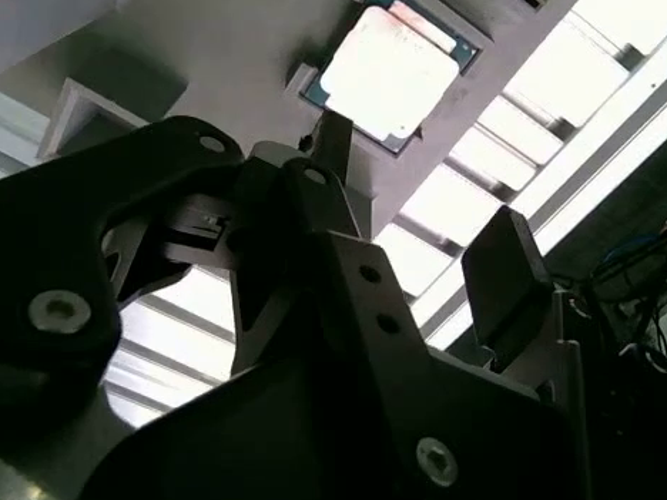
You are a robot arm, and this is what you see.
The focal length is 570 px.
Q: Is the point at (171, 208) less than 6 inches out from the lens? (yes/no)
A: Yes.
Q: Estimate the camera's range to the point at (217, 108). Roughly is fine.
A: 9 inches.
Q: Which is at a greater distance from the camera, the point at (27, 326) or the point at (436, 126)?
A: The point at (436, 126).
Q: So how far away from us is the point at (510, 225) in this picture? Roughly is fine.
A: 6 inches.
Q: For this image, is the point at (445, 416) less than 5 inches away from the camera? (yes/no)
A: Yes.
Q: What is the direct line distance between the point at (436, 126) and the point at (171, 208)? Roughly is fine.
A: 6 inches.
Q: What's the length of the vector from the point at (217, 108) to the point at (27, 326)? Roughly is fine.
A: 7 inches.
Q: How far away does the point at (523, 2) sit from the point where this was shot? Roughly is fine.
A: 7 inches.
